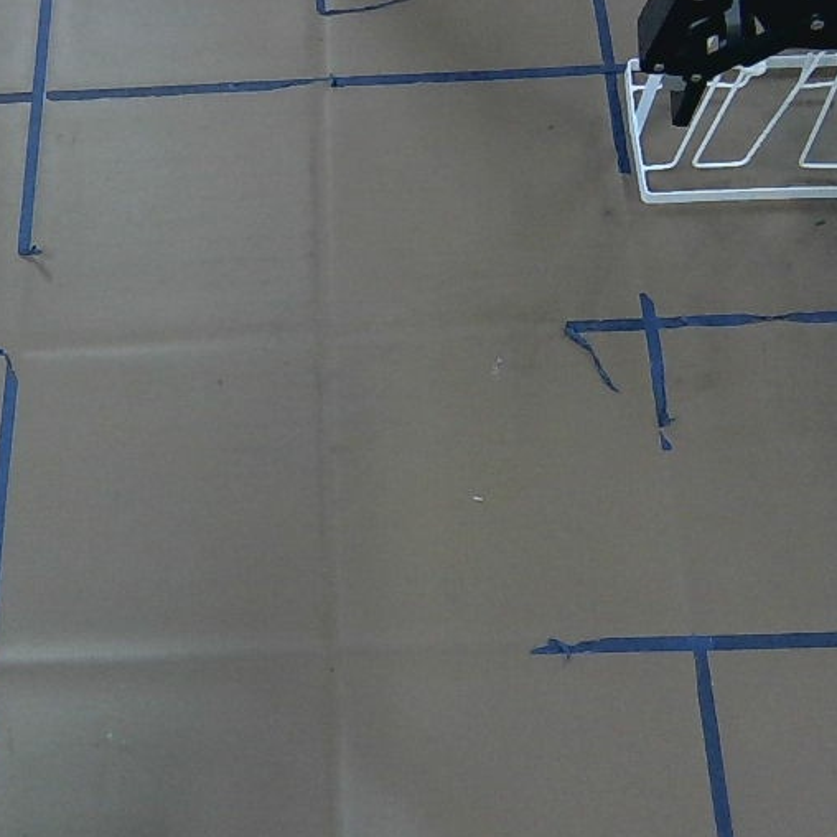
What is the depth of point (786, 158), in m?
0.923
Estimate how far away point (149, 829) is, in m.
0.746
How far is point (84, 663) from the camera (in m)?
0.794
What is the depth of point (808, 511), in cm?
80.8
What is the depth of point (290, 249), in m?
0.917
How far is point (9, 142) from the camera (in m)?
0.979
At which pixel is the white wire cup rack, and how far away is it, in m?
(785, 129), 0.937 m
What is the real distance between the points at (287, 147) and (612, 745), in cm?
52.1
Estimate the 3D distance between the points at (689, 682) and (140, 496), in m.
0.399
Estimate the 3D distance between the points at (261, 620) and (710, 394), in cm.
36.9
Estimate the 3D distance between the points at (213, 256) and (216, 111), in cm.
14.1
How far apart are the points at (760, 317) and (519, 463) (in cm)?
22.0
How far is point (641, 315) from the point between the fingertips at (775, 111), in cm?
33.1
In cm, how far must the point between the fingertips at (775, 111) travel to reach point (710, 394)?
33.6
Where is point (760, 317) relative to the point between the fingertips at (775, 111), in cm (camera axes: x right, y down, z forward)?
11.7, 9.0, 31.2
